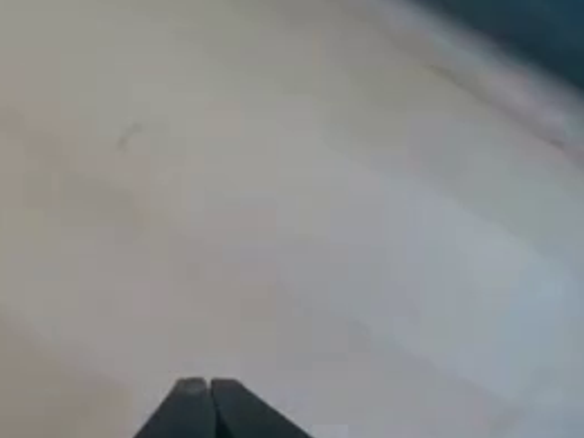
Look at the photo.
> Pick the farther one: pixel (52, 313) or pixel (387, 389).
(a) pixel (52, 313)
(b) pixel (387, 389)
b
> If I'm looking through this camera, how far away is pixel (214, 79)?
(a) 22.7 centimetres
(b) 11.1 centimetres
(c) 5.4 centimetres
a
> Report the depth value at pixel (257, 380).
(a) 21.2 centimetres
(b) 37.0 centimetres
a
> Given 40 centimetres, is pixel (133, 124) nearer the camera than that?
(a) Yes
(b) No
a
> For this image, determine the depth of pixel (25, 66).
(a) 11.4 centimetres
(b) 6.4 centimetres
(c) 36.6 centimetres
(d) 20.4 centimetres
d
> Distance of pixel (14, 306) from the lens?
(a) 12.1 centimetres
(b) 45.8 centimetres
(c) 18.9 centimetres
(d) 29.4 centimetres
c
